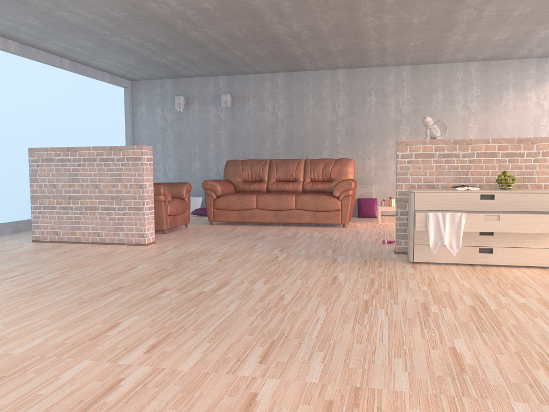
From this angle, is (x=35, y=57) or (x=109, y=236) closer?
(x=109, y=236)

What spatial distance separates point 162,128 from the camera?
8838 mm

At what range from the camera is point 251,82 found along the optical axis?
27.5 feet

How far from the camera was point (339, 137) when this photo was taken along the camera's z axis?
8092 mm

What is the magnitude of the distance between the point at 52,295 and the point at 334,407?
2.18 m

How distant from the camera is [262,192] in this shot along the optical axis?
730 centimetres

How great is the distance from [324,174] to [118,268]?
3983 millimetres

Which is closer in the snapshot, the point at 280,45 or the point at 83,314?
the point at 83,314

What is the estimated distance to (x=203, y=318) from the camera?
2.55 m

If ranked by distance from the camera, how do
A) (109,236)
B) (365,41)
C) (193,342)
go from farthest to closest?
(365,41), (109,236), (193,342)

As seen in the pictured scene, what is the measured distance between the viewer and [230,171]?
7.52 m

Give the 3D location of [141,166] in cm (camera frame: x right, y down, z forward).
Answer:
(-139, -42, 498)

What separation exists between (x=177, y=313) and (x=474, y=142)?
302 centimetres

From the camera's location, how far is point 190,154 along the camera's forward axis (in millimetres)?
8751

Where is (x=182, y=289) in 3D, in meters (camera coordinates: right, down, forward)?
(-0.62, 0.56, 3.17)

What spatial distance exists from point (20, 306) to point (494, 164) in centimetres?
383

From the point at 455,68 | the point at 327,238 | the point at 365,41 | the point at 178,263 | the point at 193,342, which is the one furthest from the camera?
the point at 455,68

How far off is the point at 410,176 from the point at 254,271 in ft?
5.66

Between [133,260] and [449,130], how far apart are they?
5.61 m

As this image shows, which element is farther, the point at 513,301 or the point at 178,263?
the point at 178,263

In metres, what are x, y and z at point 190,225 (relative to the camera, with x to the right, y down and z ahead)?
(-1.22, 0.28, 6.86)

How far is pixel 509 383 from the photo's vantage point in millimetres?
1753

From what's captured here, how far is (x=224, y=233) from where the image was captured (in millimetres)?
5965
